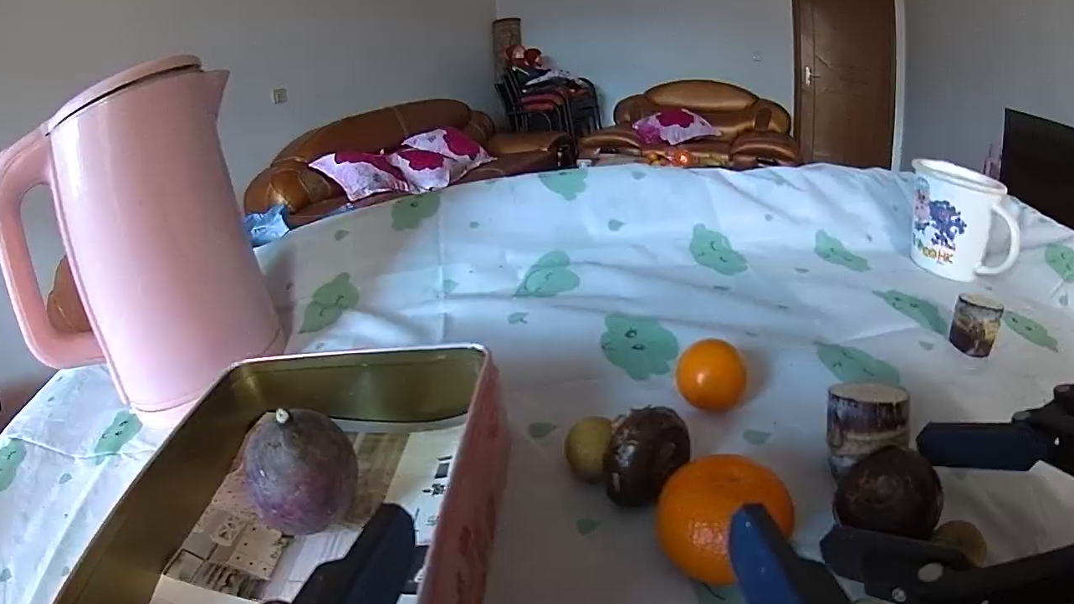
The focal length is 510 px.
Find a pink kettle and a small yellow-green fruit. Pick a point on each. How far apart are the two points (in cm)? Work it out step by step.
Pink kettle: at (158, 232), depth ≈ 22.2 cm
Small yellow-green fruit: at (588, 445), depth ≈ 20.2 cm
Difference in the image plane ≈ 27.5 cm
Depth difference = 22.2 − 20.2 = 2.0 cm
Distance = √(difference in the image plane² + depth difference²) = √(27.5² + 2.0²) = 27.6 cm
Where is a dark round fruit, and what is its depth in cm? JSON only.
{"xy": [889, 494], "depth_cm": 14.9}
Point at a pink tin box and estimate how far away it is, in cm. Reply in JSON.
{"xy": [459, 558], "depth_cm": 14.5}
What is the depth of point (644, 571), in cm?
17.0
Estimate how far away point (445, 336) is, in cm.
32.1
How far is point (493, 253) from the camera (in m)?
0.396
